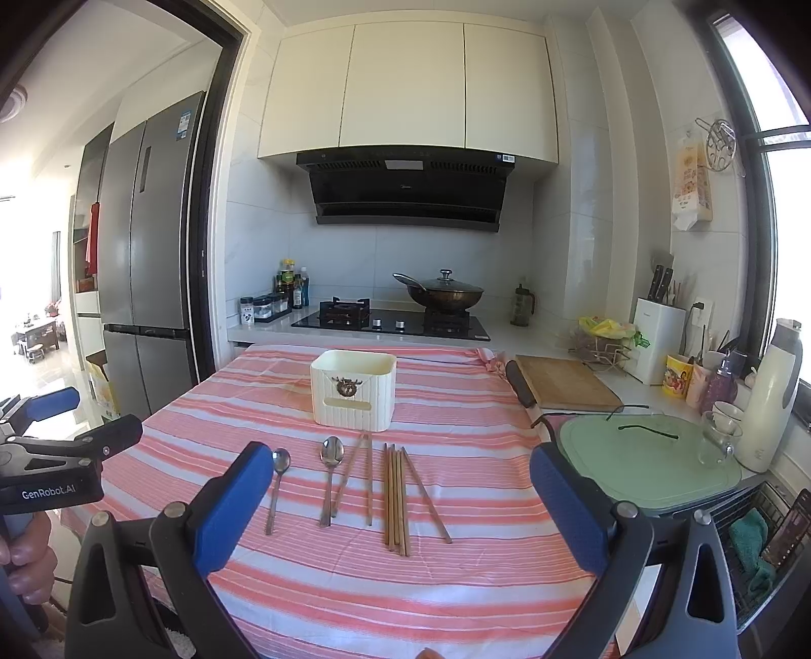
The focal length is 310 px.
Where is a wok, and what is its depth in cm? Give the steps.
Location: (451, 296)
Edge pixels: (408, 290), (483, 290)
Size in pixels = 483 − 408 = 75 px
Physical size ≈ 29.5 cm
Distance from the camera = focal length × physical size / size in pixels = 310 × 29.5 / 75 = 121.9 cm
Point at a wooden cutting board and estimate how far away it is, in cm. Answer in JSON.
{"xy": [558, 383], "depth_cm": 67.2}
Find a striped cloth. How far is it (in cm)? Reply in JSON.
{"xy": [305, 591], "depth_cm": 25.1}
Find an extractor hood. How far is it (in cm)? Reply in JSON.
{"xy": [424, 186], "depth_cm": 122.1}
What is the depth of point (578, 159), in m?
0.84
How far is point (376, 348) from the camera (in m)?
1.00
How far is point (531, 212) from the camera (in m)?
1.34
